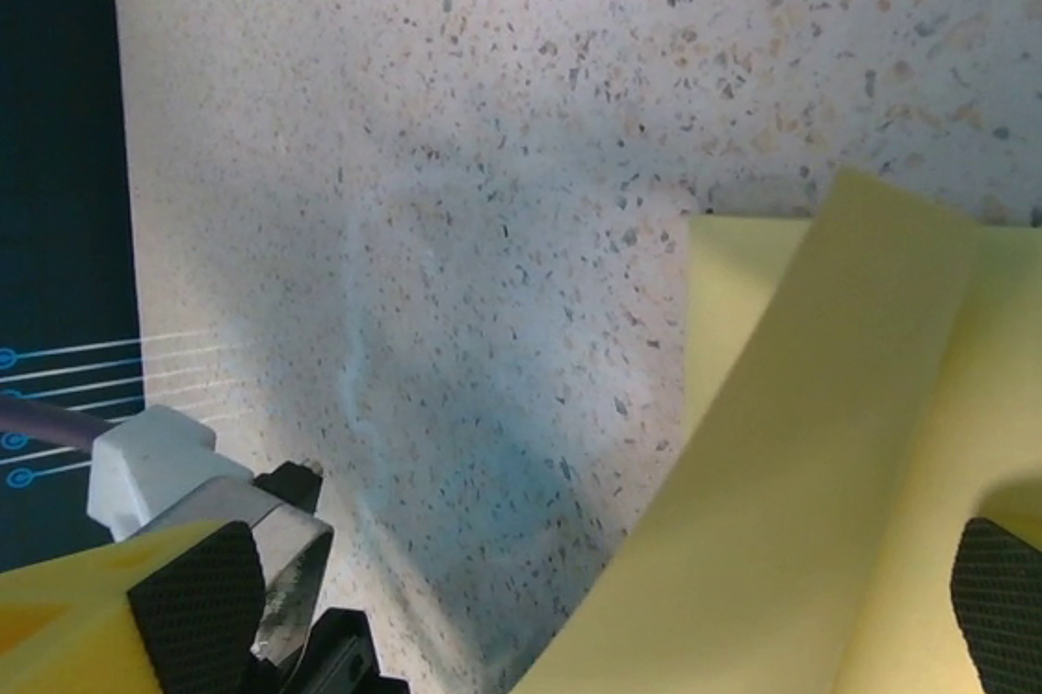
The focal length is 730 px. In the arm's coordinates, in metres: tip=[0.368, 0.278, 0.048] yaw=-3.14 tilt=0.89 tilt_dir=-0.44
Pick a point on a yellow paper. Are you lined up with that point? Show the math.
Yellow paper: pixel (799, 436)
Going straight down, the gripper lands at: (790, 475)
Offset right in the image ≈ 0.015 m
Offset up in the image ≈ 0.015 m
Image right, in the arm's axes = (cos(yaw), sin(yaw)) = (cos(-3.14), sin(-3.14)) = (-1.000, -0.002)
Image up, in the arm's axes = (-sin(yaw), cos(yaw)) = (0.002, -1.000)
Move = offset right × image right + offset up × image up = 0.015 × (-1.000, -0.002) + 0.015 × (0.002, -1.000) = (-0.015, -0.015) m
Goal = tip + move = (0.368, 0.278) + (-0.015, -0.015) = (0.353, 0.263) m
Distance to move = √((-0.015)² + (-0.015)²) = 0.021 m
Lined up (within 0.02 m)? 0.021 ≥ 0.02, so no
